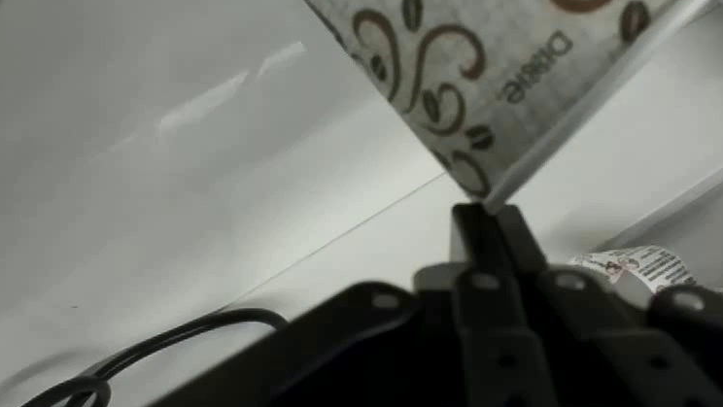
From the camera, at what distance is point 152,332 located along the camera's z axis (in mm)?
450

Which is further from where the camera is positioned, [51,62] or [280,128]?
[280,128]

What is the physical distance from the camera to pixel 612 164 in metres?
0.471

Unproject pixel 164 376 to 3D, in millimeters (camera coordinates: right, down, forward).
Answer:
(-124, 109, 452)

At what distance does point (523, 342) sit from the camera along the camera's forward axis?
10.2cm

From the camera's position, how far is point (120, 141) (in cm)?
32.7

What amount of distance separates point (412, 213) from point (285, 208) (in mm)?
97

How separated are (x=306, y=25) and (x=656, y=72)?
0.939ft

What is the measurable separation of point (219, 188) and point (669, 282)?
0.246 metres

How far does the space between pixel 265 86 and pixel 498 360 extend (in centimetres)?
26.9

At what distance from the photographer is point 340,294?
12.3cm

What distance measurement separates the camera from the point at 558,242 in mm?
451

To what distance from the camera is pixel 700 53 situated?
19.65 inches

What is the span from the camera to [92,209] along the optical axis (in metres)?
0.349

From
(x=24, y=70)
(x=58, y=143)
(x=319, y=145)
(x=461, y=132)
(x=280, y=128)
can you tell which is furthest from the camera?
(x=319, y=145)

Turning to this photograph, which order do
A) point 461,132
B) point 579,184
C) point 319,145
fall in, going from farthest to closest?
point 579,184 > point 319,145 > point 461,132

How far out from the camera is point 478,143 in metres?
0.152

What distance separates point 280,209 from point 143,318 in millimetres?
108

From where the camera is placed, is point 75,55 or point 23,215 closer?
point 75,55

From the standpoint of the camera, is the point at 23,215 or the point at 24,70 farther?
the point at 23,215

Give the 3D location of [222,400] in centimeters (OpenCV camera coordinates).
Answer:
(-1.9, 2.6, 9.6)

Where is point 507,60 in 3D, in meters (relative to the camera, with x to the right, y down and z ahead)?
(0.030, -0.029, 0.144)
